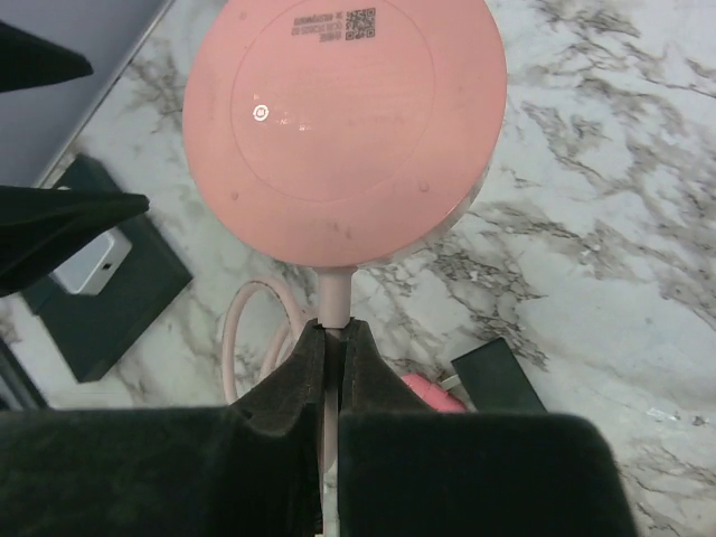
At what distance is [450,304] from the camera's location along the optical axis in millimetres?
366

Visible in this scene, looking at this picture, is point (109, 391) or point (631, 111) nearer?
point (631, 111)

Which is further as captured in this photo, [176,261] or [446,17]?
[176,261]

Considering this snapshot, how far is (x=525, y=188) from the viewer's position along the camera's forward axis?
0.360 metres

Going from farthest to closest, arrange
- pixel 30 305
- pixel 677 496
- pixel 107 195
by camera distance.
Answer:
1. pixel 30 305
2. pixel 677 496
3. pixel 107 195

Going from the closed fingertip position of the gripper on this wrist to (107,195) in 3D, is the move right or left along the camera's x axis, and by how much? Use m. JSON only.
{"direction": "left", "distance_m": 0.121}

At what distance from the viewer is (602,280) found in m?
0.335

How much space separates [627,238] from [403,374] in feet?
0.673

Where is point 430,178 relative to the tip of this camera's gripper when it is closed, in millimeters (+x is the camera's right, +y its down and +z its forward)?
(24, -45, -31)

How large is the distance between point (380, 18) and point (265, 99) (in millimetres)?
40

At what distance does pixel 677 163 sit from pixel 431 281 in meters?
0.207

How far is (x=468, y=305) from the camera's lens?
14.24 inches

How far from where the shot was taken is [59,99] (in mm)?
532

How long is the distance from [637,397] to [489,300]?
12.6 centimetres

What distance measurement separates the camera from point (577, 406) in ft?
1.078

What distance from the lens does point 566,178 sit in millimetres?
352

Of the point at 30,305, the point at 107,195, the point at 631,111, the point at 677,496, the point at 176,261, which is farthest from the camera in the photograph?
the point at 30,305

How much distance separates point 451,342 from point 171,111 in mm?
389

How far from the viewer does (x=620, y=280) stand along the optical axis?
1.086 ft

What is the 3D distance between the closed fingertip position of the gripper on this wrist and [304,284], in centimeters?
26.3

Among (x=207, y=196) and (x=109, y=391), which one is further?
(x=109, y=391)

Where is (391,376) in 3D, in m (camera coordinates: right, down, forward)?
(0.006, 0.022, 0.094)

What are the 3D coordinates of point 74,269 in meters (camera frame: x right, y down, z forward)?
(-0.284, -0.003, 0.430)

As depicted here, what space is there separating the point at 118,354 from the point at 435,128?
0.447 meters

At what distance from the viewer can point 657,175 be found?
333mm

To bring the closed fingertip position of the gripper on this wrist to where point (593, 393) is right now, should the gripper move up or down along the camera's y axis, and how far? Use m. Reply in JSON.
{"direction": "down", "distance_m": 0.072}

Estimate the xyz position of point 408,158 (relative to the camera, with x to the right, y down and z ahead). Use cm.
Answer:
(1.3, -3.1, 12.0)
